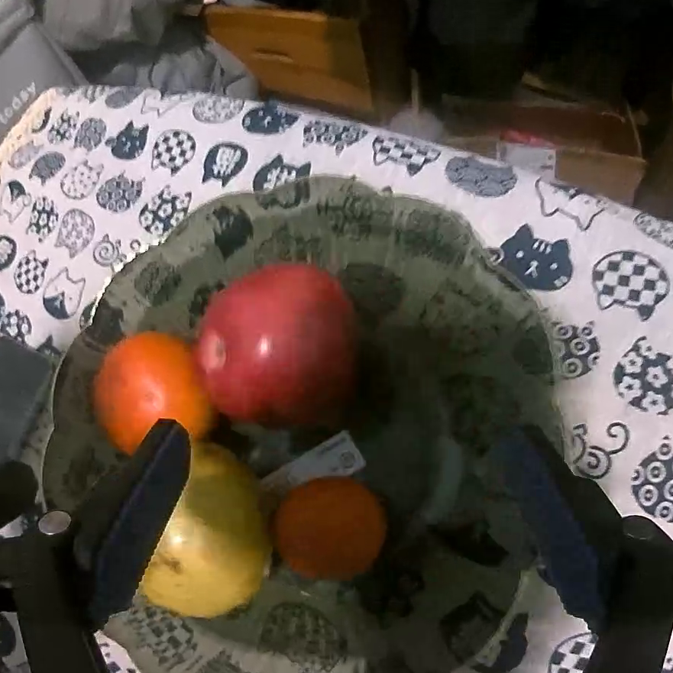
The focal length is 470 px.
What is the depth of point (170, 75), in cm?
68.5
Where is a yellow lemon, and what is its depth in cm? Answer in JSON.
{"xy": [214, 548], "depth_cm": 16.1}
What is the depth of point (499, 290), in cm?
22.7
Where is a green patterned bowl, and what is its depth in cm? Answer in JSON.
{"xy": [456, 347], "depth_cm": 22.5}
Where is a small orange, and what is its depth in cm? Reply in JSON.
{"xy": [328, 527], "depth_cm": 16.7}
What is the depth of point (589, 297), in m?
0.211
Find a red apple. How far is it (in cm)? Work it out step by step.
Location: (278, 338)
Endpoints: (276, 264), (276, 425)
Size in pixels = 425 − 264 = 161 px
Actual size ≈ 6.5 cm
Distance from the camera = focal length × actual size ÷ size in pixels = 470 × 6.5 ÷ 161 = 19.0 cm
